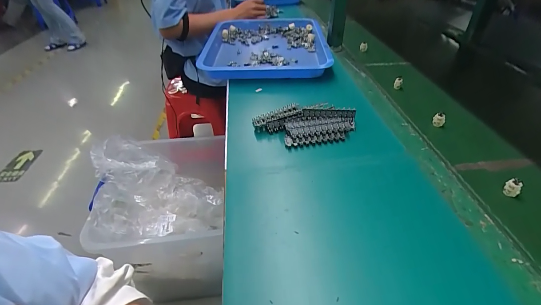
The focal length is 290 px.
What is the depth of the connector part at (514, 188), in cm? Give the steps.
Edges: (503, 187), (522, 187)
True size: about 2.7 cm
Size in the image = 522 - 503 = 19 px
Depth = focal length * true size / size in the image = 290 * 2.7 / 19 = 41.2 cm
